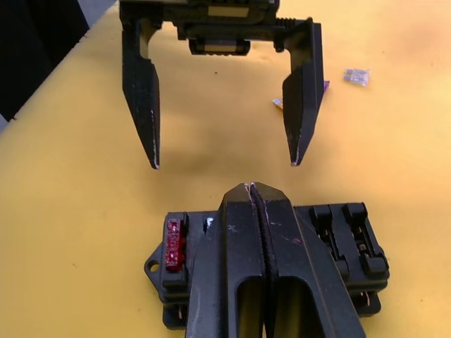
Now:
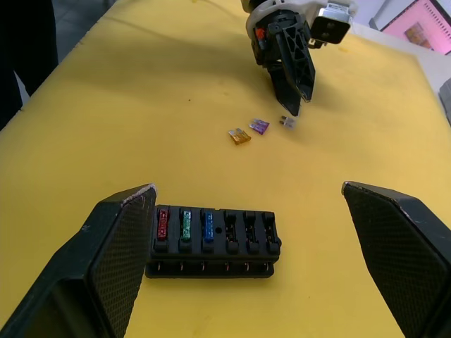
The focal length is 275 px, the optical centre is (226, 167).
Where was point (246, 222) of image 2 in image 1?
[318, 225]
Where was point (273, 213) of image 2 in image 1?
[362, 204]
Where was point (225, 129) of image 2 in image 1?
[267, 99]
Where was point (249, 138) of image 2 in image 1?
hidden
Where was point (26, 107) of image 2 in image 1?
[19, 114]
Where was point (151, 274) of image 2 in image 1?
[173, 325]
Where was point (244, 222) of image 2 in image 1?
[313, 226]
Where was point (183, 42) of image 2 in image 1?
hidden
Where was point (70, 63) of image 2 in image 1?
[73, 59]
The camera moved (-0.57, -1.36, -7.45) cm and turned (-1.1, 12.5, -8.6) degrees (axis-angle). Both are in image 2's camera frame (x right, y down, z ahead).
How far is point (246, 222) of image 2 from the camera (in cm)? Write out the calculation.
In image 1: (318, 225)
Lens distortion: small
Without the rotation = (318, 225) rotated by (1.1, -12.5, 8.6) degrees = (246, 225)
Disparity in y = 225 − 222 = 3 px, too small to triangulate
Depth ≈ 19.4 cm
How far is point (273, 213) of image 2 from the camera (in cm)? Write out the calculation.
In image 1: (362, 204)
Lens distortion: small
Without the rotation = (362, 204) rotated by (1.1, -12.5, 8.6) degrees = (288, 210)
Disparity in x = 288 − 273 = 15 px
Pixels from centre = 288 − 226 = 62 px
Depth = (focal length × move right − pixels from centre × move ahead) ÷ disparity = (275 × (-0.57) − 62 × (-7.45)) ÷ 15 = (-156.75 − (-461.9)) ÷ 15 = 305.15 ÷ 15 = 20.3 cm
